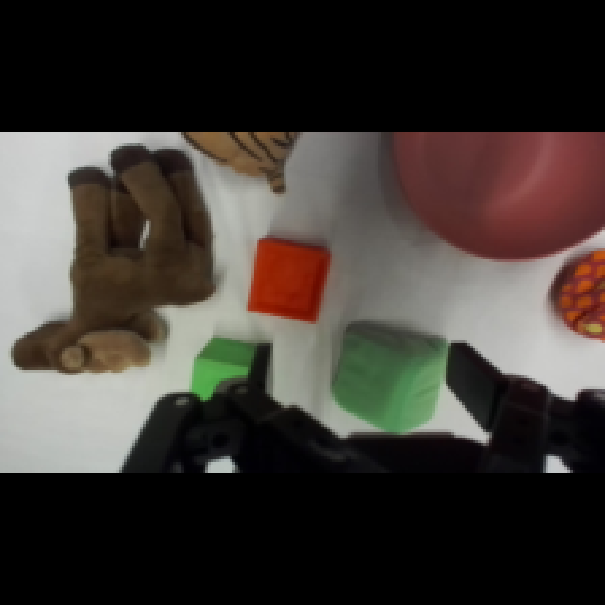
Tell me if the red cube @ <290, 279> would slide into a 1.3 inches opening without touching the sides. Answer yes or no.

no

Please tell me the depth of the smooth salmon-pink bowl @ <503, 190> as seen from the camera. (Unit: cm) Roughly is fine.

It's about 27 centimeters away.

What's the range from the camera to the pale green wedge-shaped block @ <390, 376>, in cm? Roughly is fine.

Estimated at 28 centimeters.

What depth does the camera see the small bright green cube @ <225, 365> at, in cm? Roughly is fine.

I'd say 27 centimeters.

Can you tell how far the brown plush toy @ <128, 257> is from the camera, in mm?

Roughly 256 millimeters from the viewpoint.

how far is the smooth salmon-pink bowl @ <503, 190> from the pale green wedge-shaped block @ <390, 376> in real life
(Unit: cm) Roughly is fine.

About 18 centimeters, straight-line.

